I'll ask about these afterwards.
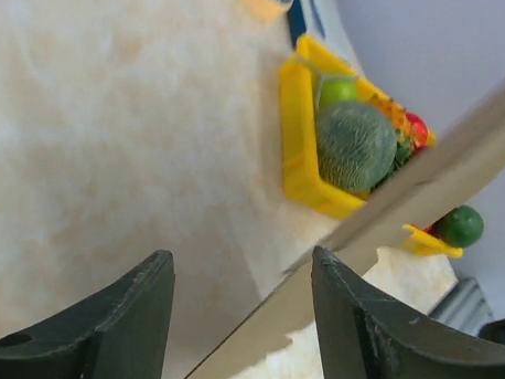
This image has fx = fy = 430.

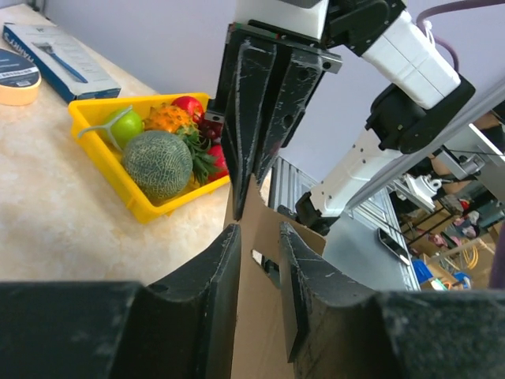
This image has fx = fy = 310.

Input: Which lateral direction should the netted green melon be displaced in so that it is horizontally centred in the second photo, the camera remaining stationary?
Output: right
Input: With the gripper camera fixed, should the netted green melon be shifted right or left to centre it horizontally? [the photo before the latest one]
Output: left
